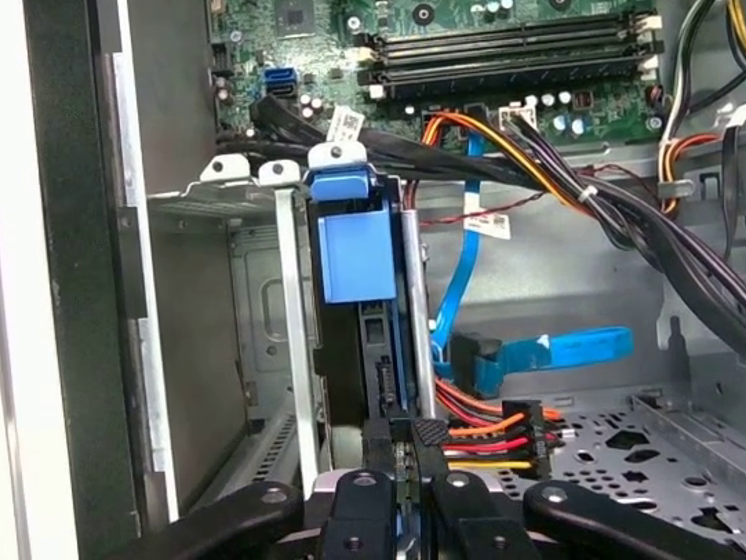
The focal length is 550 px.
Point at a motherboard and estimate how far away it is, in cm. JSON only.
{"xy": [399, 8], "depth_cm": 30.2}
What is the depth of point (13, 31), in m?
0.33
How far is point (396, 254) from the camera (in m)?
0.17
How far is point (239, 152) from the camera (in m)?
0.27
